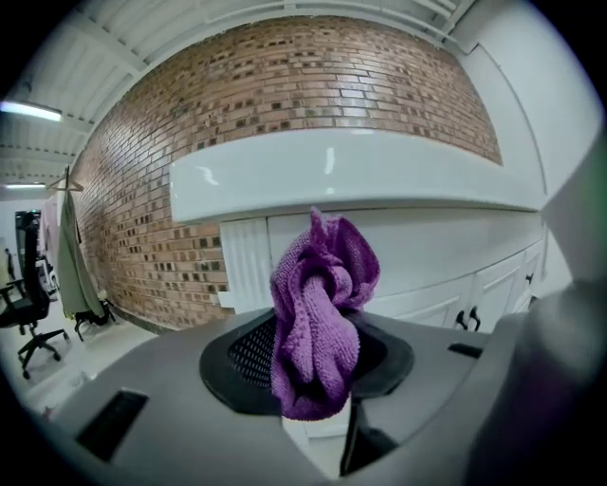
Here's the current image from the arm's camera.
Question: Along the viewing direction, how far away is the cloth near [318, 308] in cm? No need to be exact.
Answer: 7

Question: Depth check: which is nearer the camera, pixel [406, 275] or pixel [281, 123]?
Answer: pixel [406, 275]

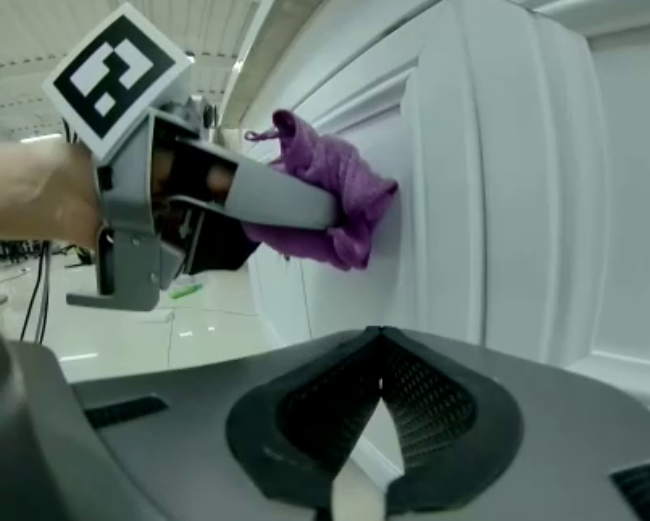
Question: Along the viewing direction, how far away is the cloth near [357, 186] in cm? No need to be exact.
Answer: 14

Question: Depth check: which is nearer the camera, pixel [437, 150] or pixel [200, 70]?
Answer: pixel [437, 150]

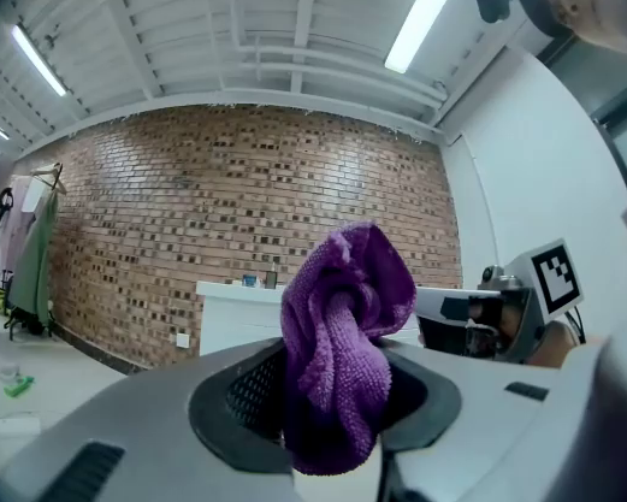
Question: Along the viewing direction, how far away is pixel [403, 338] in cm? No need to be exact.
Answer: 71

